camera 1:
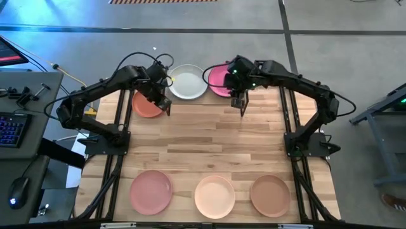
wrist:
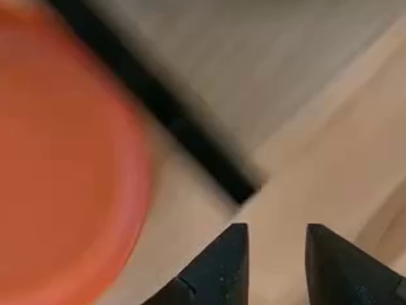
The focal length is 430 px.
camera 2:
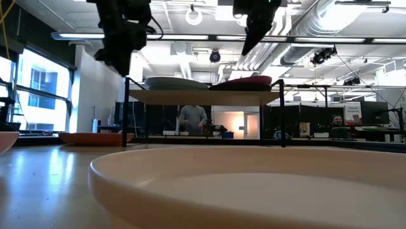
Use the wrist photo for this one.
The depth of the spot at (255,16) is 0.278 m.
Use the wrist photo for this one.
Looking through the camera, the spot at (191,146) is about 0.282 m away.
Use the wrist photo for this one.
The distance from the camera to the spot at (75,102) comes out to 0.267 m.
